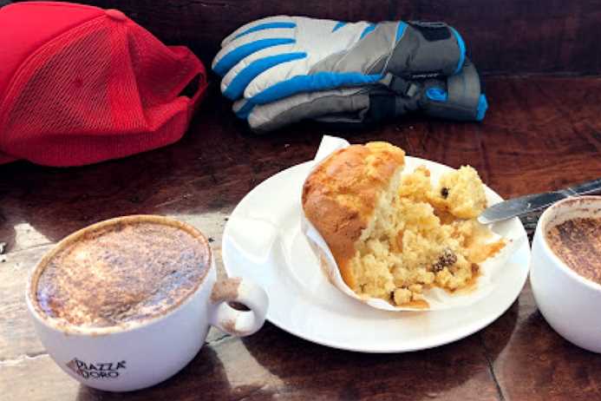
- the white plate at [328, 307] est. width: 18 centimeters
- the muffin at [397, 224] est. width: 9 centimeters
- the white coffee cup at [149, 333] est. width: 9 centimeters
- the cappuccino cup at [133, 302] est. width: 9 centimeters
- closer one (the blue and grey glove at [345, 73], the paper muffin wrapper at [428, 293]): the paper muffin wrapper
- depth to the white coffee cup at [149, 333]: 53 centimeters
